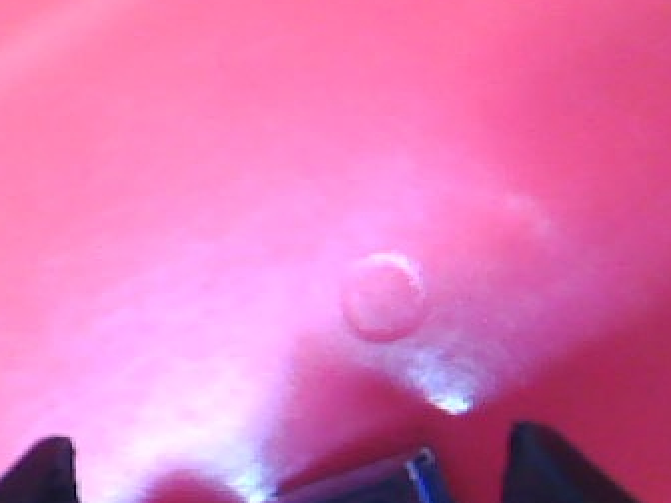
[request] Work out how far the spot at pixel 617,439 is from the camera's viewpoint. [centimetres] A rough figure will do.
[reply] 17 cm.
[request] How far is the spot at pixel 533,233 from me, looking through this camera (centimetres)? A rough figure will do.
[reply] 17 cm.
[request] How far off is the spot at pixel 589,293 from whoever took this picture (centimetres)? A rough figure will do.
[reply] 17 cm.
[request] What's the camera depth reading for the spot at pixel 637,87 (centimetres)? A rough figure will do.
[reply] 17 cm.
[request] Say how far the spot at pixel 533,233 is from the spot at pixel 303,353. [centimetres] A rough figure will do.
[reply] 5 cm.
